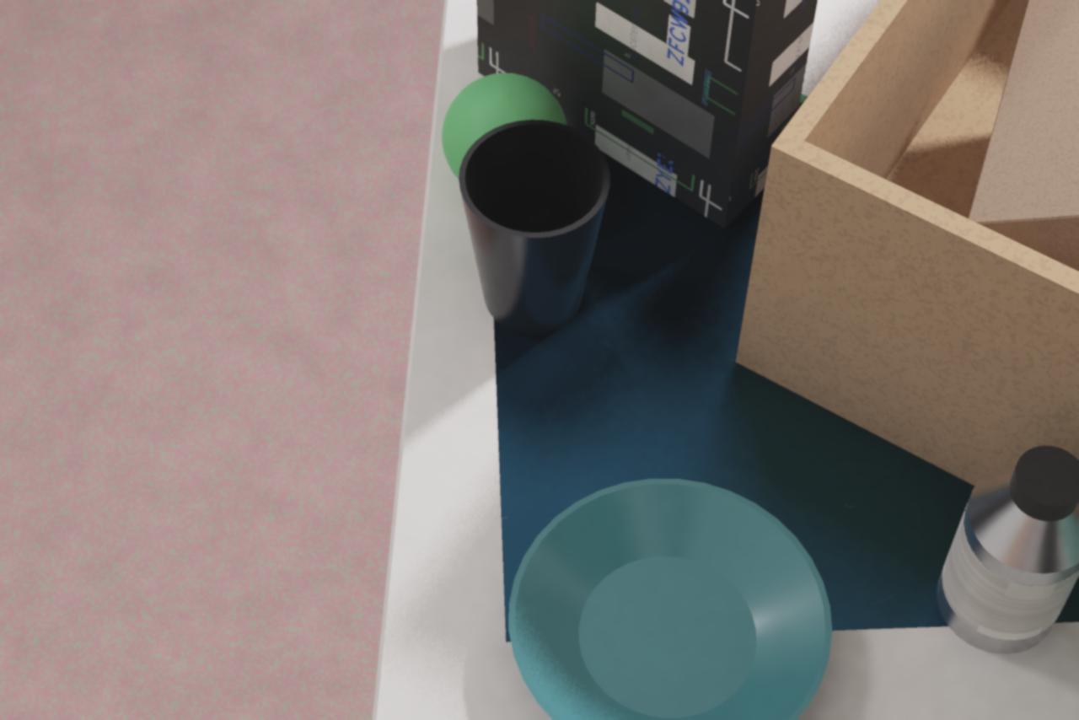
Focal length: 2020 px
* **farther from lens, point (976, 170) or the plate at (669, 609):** point (976, 170)
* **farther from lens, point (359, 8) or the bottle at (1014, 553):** point (359, 8)
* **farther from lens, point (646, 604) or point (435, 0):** point (435, 0)
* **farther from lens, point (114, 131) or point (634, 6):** point (114, 131)
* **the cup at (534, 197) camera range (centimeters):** 102.3
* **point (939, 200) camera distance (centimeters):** 108.0
